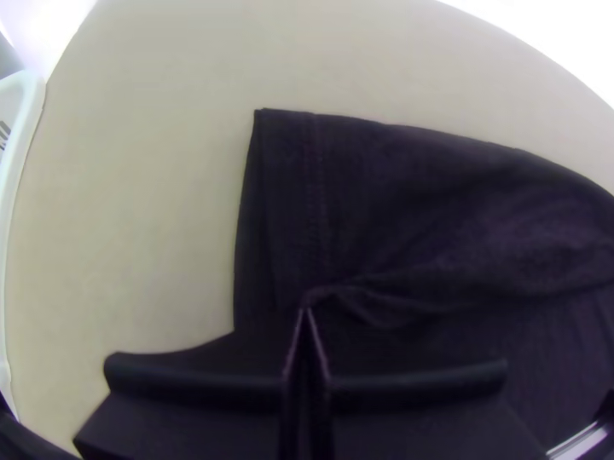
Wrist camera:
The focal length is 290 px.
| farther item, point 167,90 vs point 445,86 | point 445,86 |
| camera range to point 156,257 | 0.13 metres |
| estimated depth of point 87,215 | 0.13 metres |
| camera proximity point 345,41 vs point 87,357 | point 87,357 |
